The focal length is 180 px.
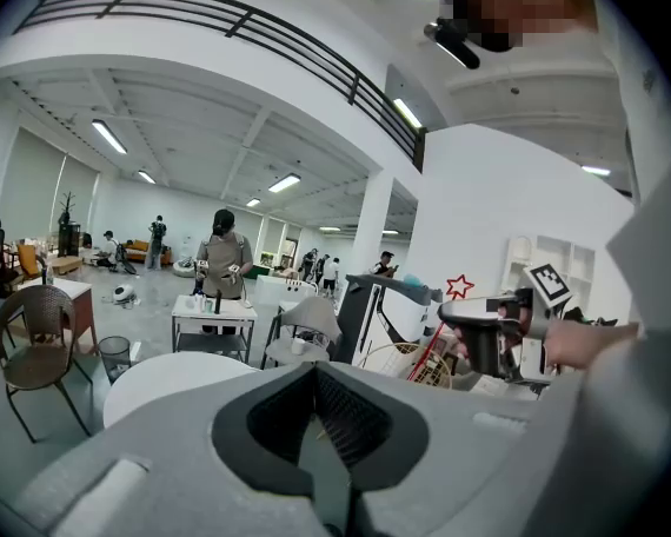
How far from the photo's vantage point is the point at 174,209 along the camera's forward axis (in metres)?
3.910

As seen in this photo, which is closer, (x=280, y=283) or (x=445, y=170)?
(x=445, y=170)

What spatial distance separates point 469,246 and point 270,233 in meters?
4.967

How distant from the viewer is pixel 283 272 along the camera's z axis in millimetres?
5100

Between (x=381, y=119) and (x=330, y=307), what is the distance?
262.4 cm

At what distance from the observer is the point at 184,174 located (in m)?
3.303

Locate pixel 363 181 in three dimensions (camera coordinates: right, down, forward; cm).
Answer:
(50.2, -151.3, 294.4)

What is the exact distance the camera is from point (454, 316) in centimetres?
21.2

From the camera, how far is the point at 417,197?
257.6 cm

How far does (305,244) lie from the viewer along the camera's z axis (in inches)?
209.58

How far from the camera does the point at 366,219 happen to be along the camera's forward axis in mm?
2111

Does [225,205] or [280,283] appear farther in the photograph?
[225,205]

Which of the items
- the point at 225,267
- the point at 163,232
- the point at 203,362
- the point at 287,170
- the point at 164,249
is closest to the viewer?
the point at 203,362

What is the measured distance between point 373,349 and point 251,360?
1.432 meters

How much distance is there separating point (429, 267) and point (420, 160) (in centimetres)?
185.5

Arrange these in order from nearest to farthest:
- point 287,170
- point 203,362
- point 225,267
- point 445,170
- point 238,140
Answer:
point 203,362 → point 225,267 → point 238,140 → point 445,170 → point 287,170

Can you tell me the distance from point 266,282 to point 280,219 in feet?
7.664

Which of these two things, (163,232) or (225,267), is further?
(163,232)

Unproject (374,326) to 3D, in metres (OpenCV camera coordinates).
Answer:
(0.301, 0.436, 1.289)

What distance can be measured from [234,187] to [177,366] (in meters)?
5.183

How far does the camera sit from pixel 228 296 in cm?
162.8

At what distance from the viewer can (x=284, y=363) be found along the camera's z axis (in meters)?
0.981

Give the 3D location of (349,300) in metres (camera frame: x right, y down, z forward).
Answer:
(0.118, 0.279, 1.512)
